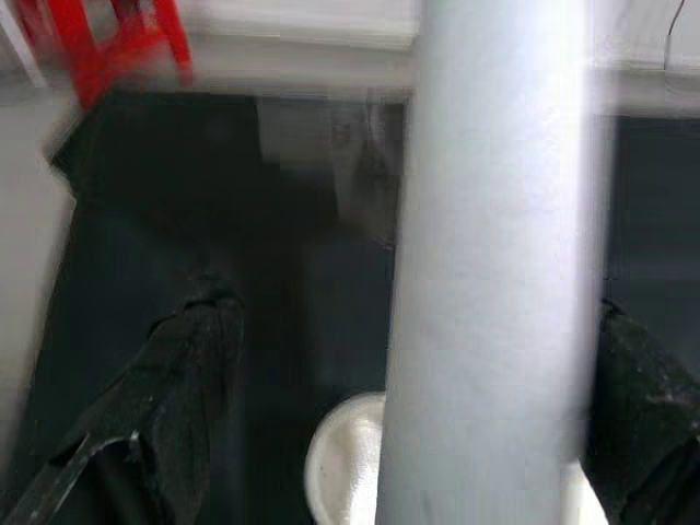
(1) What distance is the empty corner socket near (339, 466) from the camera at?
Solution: 18.9 cm.
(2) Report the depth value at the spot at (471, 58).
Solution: 6.5 cm.
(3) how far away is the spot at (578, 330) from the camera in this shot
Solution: 6.1 cm.
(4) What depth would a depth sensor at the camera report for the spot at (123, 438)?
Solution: 5.7 cm.
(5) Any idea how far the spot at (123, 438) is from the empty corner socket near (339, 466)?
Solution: 15.0 cm.
